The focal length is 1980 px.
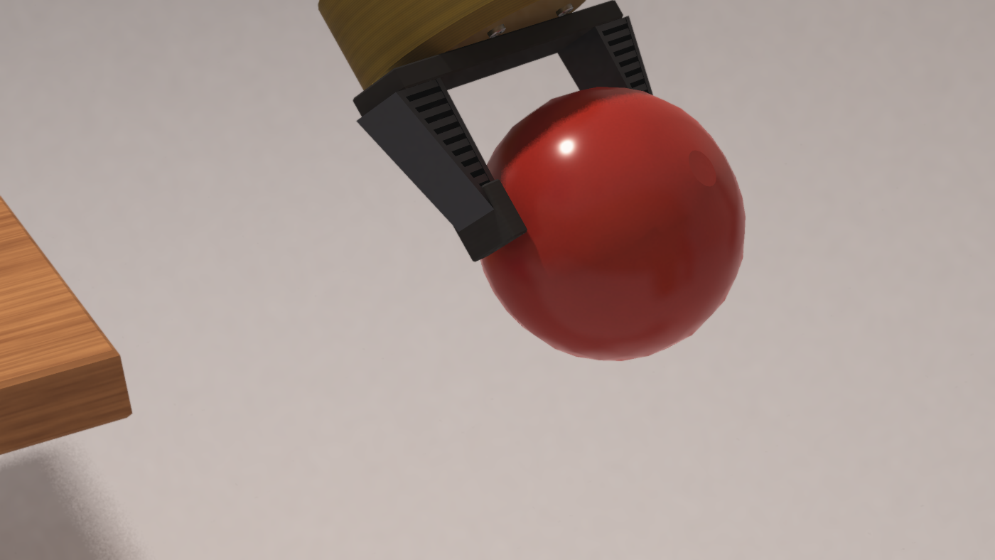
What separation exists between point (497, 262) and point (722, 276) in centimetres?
6.0

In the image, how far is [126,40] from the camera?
3.57 meters

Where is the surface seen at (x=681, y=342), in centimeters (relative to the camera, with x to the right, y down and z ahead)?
(19.6, 6.7, 210.7)

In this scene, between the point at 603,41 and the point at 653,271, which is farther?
the point at 603,41

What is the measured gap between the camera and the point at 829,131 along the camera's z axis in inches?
105.05

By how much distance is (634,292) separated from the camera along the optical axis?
0.51 meters

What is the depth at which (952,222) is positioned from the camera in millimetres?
2324

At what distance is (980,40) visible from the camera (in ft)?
9.73

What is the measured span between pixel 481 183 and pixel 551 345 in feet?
0.17

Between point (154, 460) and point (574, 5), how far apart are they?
150.8cm

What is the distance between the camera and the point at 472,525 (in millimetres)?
1800

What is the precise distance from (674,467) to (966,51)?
129.4cm

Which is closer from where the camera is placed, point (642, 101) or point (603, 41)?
point (642, 101)

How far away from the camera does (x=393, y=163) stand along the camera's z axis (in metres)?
2.76

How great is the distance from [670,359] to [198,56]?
157.5 centimetres

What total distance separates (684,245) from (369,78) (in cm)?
9.7

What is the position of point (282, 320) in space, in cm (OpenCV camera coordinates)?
(-24.9, 4.6, 229.3)

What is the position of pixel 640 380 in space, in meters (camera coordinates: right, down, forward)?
(0.147, 0.103, 2.035)

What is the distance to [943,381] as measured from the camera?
1.95 m

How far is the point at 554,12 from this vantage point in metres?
0.55
